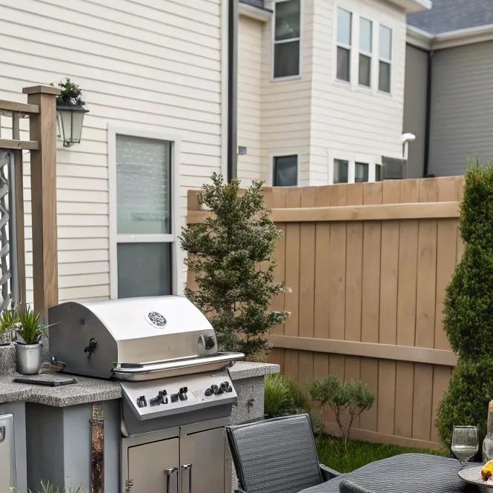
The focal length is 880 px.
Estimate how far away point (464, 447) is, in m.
3.039
